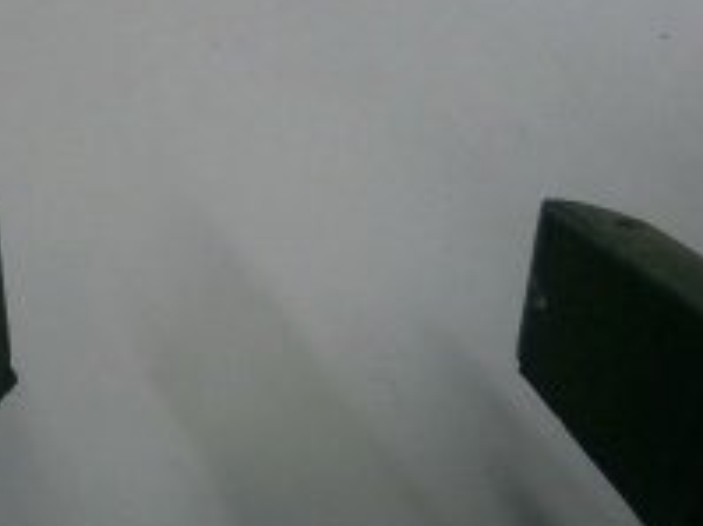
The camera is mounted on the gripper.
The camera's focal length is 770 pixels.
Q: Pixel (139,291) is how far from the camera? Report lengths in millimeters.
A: about 135 millimeters
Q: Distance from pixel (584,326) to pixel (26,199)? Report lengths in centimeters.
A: about 10.6 centimeters
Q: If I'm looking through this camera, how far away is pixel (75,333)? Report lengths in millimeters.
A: about 131 millimeters
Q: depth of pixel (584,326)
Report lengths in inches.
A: about 3.6 inches
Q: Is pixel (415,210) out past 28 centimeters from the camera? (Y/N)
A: N
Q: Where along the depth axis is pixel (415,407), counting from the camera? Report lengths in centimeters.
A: about 12.4 centimeters
